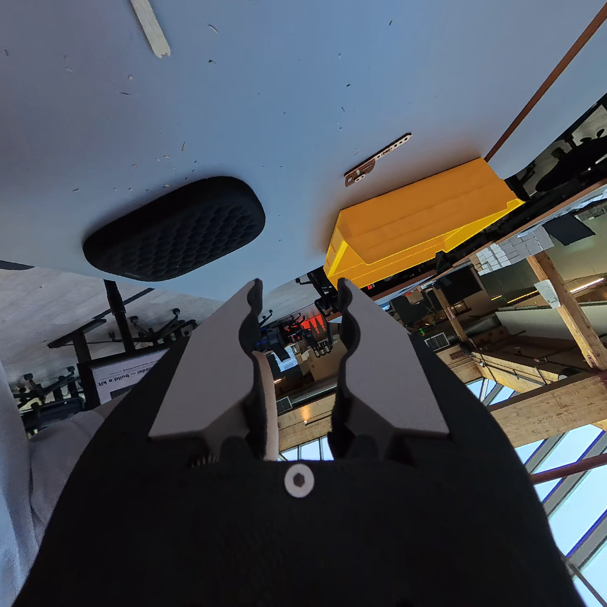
How far is the surface at column 472, row 405 to the surface at column 534, row 552?
(A) 0.016 metres
(B) 0.106 metres
(C) 0.056 metres
(D) 0.030 metres
D
Could you estimate how far the surface at column 366, row 236 is from the camera?
(A) 1.248 metres
(B) 0.695 metres
(C) 0.387 metres
C
what depth is the surface at column 283, row 510 at
(A) 0.149 metres
(B) 0.026 metres
(C) 0.083 metres
(D) 0.046 metres
D
Please report the distance between the lens and the surface at column 472, row 405.
(A) 0.069 metres
(B) 0.097 metres
A
Please compute the straight-line distance between the surface at column 347, row 144 and the surface at column 283, row 510.
(A) 0.140 metres
(B) 0.306 metres
B
Estimate how far from the lens the surface at column 534, row 552 is.
(A) 0.044 metres
(B) 0.080 metres
A
What is the depth value of the surface at column 259, row 358?
(A) 0.333 metres
(B) 0.474 metres
(C) 0.165 metres
(D) 0.234 metres
A
